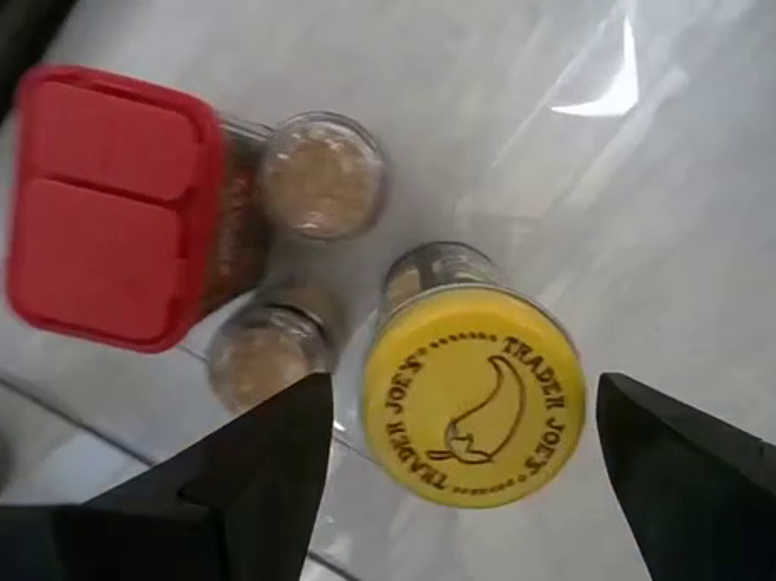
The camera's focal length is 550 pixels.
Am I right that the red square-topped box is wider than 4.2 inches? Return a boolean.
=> false
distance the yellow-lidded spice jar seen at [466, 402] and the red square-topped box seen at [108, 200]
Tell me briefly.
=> Just about 3.8 inches.
